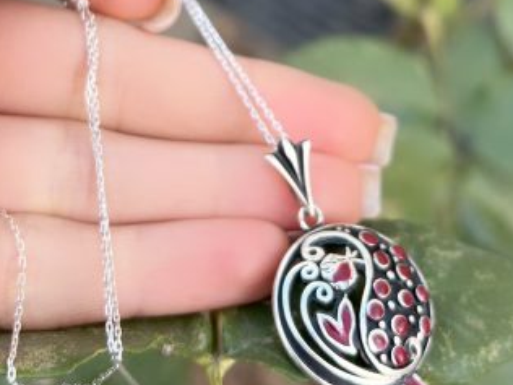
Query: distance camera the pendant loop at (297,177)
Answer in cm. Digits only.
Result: 23
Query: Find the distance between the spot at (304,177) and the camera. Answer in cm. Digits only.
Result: 23
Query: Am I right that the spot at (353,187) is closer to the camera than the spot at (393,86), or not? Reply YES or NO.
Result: YES
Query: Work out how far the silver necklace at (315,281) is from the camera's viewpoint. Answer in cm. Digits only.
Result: 21
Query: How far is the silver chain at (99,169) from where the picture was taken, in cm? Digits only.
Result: 22
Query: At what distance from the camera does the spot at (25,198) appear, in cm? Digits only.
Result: 23
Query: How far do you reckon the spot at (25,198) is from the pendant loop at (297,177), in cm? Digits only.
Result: 4
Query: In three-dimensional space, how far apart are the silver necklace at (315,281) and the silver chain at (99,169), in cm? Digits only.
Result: 4
